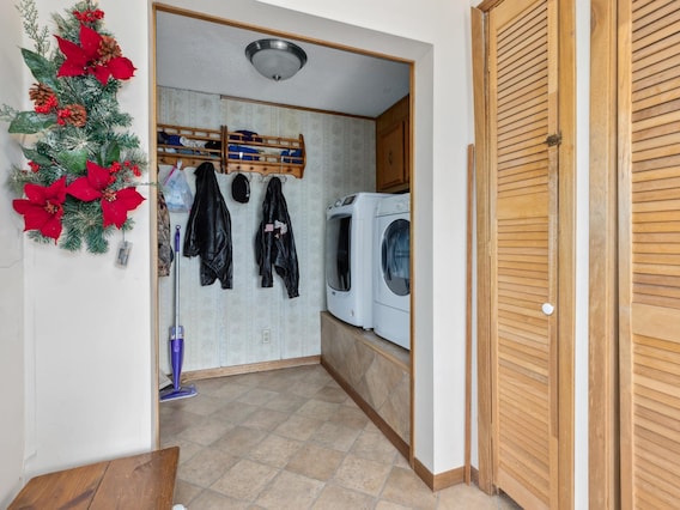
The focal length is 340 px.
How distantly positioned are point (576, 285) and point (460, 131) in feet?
2.76

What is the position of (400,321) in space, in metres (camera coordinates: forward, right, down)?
(2.03, 0.36, 0.40)

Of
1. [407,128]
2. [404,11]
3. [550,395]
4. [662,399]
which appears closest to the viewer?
[662,399]

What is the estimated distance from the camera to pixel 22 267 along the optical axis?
1.01m

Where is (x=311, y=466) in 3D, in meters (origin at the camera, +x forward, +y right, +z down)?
(1.76, -0.14, 1.09)

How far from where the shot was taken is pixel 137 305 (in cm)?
111

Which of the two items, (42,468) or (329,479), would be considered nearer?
(42,468)

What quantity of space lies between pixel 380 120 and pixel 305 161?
2.66 ft

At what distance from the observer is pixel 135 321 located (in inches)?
43.8

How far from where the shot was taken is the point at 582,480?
1.12m

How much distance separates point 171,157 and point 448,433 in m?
2.66

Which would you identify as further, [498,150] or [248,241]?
[248,241]

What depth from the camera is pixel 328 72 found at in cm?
242

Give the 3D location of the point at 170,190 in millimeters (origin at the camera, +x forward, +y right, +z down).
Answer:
(2639, -1303, -492)

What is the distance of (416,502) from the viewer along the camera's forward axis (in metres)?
1.49

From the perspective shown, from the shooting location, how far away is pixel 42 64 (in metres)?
0.96

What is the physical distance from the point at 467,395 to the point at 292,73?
7.23 feet

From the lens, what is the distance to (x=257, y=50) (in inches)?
82.2

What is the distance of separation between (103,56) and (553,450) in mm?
1912

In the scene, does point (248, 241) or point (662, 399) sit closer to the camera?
point (662, 399)

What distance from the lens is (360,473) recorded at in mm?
1696

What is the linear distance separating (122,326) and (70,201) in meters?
0.41

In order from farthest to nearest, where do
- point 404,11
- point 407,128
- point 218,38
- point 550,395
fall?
point 407,128 > point 218,38 > point 404,11 > point 550,395
